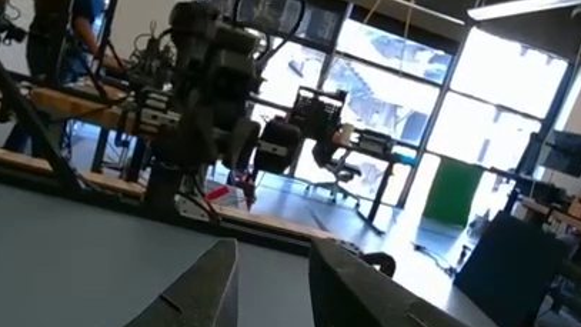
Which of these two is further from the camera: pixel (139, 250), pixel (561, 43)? Pixel (561, 43)
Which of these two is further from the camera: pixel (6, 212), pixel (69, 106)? Pixel (69, 106)
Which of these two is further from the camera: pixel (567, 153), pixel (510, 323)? Pixel (567, 153)
